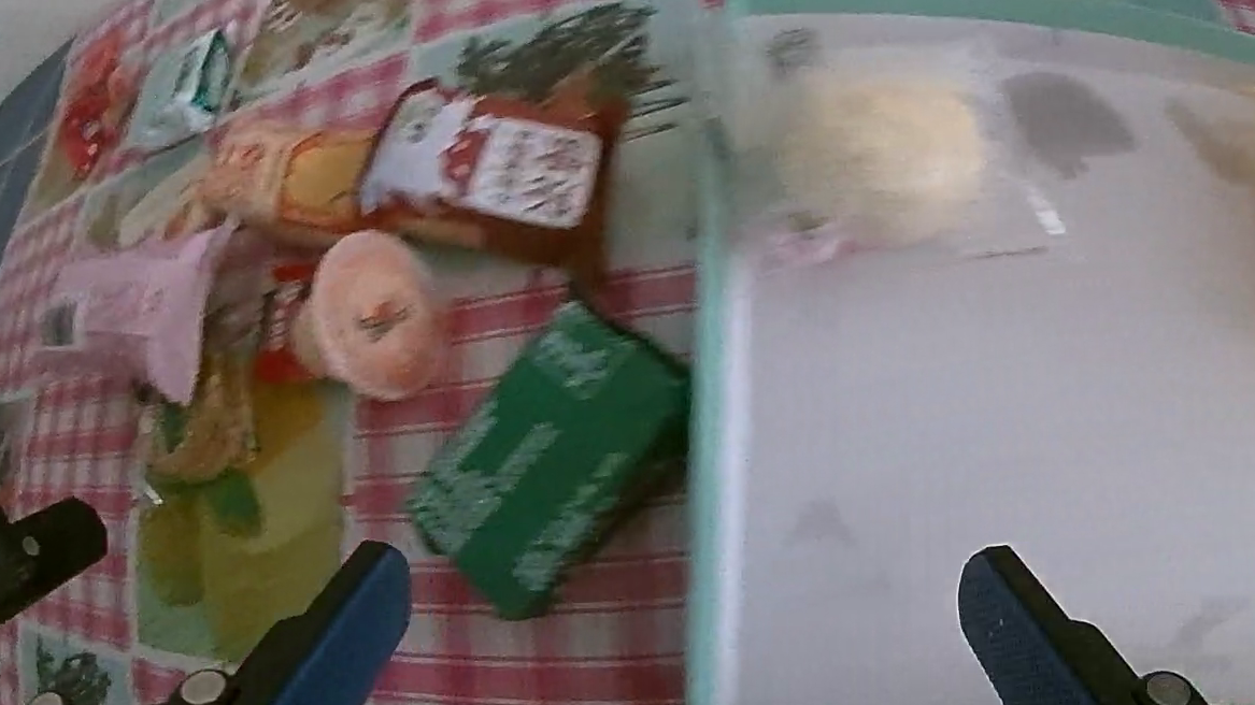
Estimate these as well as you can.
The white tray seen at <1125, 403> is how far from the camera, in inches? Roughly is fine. 6
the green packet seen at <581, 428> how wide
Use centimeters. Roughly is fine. 4
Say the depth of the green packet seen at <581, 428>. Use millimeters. 149
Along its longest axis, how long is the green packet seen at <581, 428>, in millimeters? 69
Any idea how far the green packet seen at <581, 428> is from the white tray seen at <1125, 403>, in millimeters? 143
